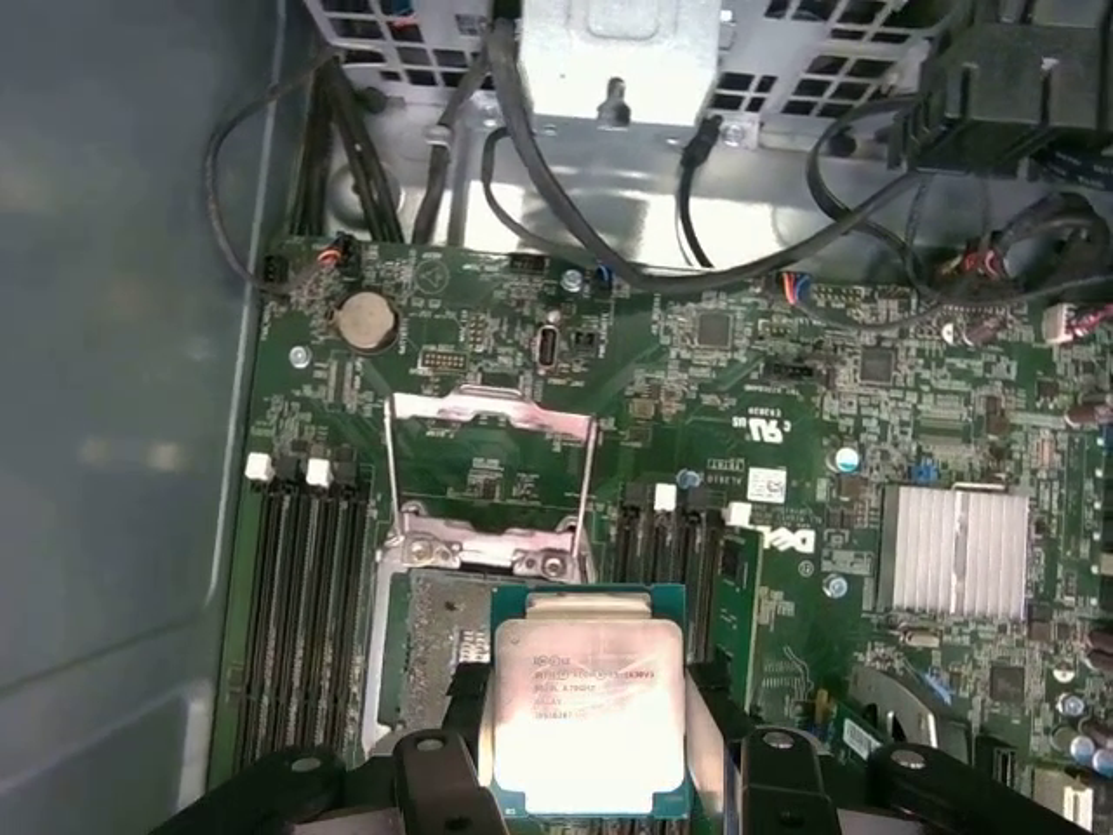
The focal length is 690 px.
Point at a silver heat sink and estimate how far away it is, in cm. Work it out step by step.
Pixel: (955, 554)
Edges: (881, 550), (1026, 554)
Apparent size = sqrt((1026 - 881)^2 + (554 - 550)^2) = 145 px
Real size ≈ 4.6 cm
Depth = focal length * real size / apparent size = 690 * 4.6 / 145 = 21.9 cm
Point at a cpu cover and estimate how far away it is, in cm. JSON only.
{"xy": [487, 472], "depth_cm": 24.2}
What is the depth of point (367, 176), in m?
0.259
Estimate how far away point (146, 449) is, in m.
0.193
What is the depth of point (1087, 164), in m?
0.185
